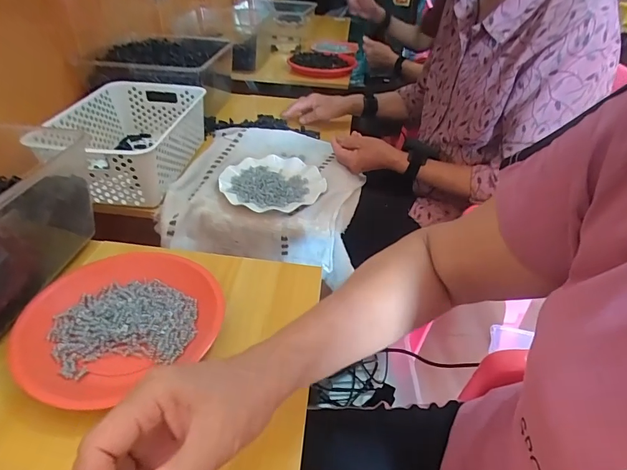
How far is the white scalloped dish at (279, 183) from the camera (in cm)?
70.7
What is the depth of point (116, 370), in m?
0.405
